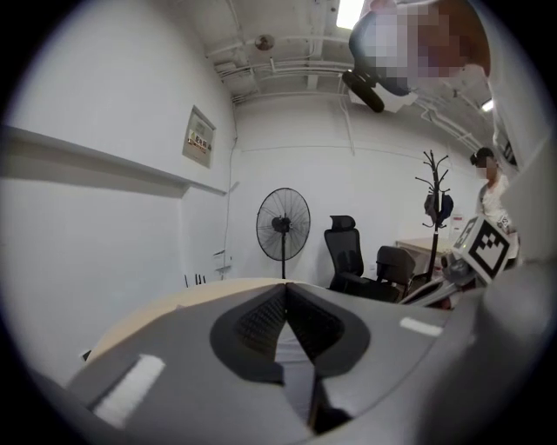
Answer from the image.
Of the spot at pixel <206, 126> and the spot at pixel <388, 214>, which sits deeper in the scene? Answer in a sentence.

From the camera's viewpoint, the farther of the spot at pixel <206, 126> and the spot at pixel <388, 214> is the spot at pixel <388, 214>.

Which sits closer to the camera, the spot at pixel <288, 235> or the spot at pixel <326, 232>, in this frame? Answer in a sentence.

The nearer to the camera, of the spot at pixel <288, 235> and the spot at pixel <326, 232>, is the spot at pixel <326, 232>.

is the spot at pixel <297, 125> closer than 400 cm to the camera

Yep

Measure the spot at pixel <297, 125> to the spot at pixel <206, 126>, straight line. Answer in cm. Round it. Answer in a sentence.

The actual distance between the spot at pixel <297, 125> and the spot at pixel <206, 126> is close to 125 cm.

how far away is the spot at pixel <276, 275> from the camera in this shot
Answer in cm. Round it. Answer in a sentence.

In camera coordinates, the spot at pixel <276, 275> has a depth of 173 cm.

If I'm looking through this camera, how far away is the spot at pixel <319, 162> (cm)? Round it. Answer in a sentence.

Seen from the camera, the spot at pixel <319, 162> lies at a depth of 169 cm.

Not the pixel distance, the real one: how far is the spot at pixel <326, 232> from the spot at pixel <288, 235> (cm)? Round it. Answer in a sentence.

The 3D distance between the spot at pixel <326, 232> and the spot at pixel <288, 235> comes to 44 cm.

